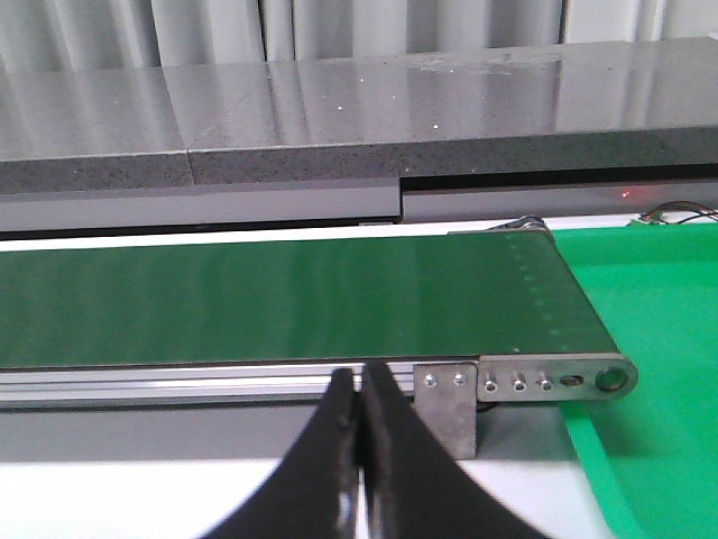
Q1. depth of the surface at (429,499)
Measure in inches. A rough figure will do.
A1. 3 inches

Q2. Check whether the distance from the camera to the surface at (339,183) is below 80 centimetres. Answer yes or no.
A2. Yes

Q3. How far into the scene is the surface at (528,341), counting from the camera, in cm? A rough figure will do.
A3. 30 centimetres

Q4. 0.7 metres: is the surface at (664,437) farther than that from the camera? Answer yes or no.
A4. No

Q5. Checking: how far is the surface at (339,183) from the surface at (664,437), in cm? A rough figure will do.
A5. 39 centimetres

